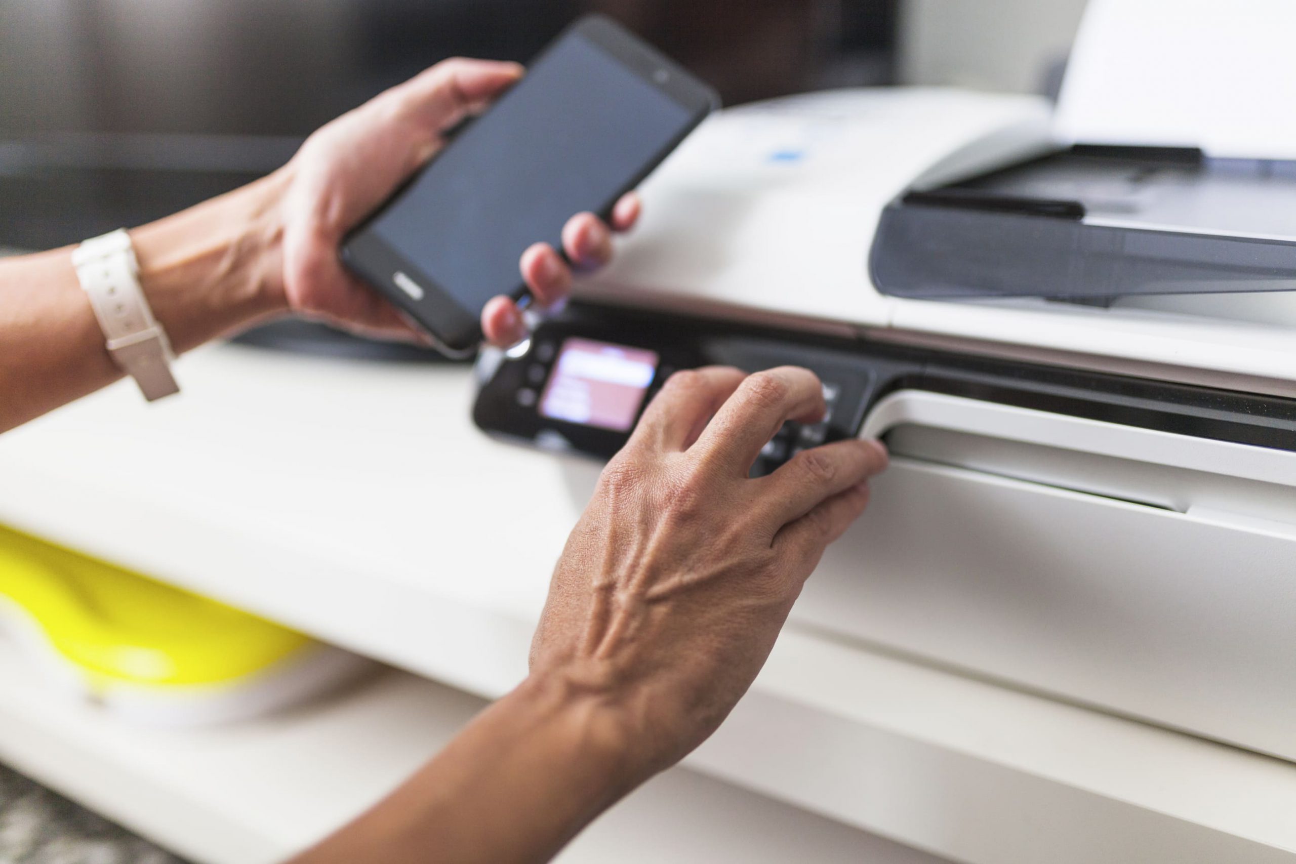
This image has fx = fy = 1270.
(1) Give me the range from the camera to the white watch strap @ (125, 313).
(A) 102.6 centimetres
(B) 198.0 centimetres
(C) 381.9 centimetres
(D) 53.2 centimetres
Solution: (D) 53.2 centimetres
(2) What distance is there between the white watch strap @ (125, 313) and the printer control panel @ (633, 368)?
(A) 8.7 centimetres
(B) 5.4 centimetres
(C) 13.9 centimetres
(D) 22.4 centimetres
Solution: (D) 22.4 centimetres
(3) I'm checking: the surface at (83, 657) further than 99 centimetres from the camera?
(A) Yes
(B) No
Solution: (B) No
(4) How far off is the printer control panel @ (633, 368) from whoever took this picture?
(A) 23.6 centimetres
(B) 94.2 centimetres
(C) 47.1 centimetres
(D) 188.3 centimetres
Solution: (C) 47.1 centimetres
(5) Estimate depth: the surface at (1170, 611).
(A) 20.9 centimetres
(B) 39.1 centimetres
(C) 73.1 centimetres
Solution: (B) 39.1 centimetres
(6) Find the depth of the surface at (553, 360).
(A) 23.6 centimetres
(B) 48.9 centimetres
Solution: (B) 48.9 centimetres
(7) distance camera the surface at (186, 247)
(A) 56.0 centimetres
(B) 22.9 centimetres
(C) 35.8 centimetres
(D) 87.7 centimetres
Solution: (A) 56.0 centimetres
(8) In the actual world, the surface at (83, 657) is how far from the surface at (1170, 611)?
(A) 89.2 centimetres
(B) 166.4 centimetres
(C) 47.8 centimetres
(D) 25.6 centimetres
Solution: (C) 47.8 centimetres
